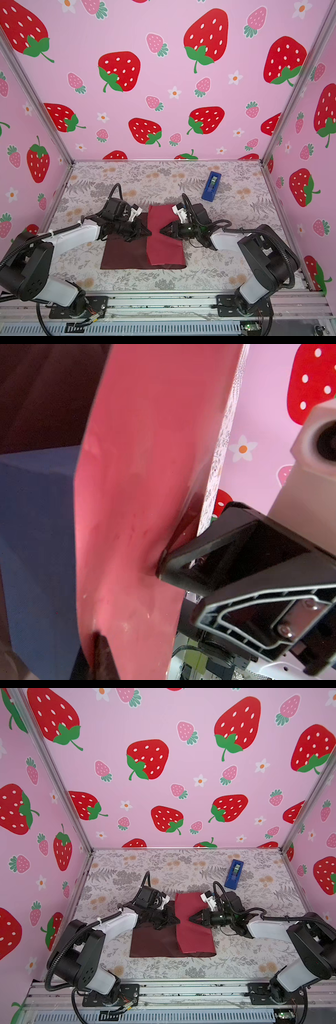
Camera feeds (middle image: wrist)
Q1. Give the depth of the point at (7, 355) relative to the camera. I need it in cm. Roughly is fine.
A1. 9 centimetres

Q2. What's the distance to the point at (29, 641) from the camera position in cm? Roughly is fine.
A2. 12 centimetres

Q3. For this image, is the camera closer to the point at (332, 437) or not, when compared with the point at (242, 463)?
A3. yes

